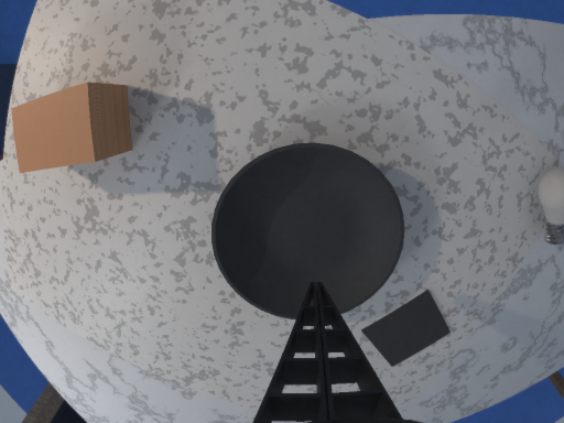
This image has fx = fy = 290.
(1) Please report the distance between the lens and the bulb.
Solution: From where the picture was taken, the bulb is about 0.186 m away.
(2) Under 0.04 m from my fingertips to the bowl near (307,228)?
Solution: No
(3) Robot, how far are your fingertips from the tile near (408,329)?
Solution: The separation between the fingertips and the tile near (408,329) measures 0.175 m.
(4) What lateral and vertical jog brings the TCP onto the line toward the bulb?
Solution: To point right at the bulb, I need to shift 0.228 m right and 0.037 m up.
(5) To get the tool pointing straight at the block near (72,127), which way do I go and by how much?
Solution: Depth aside, aligning with the block near (72,127) needs a move of 0.165 m left and 0.095 m up.
